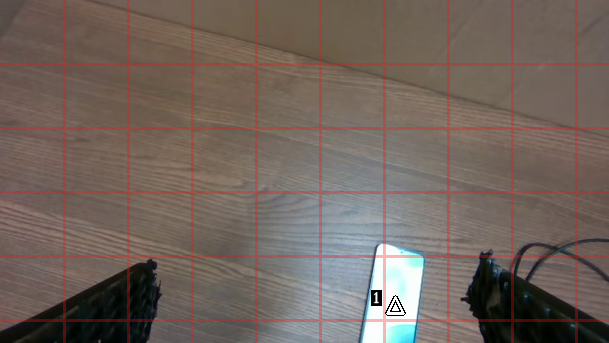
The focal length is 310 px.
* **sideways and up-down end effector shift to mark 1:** Right: 5.2 in, down: 11.8 in.
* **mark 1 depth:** 17.6 in.
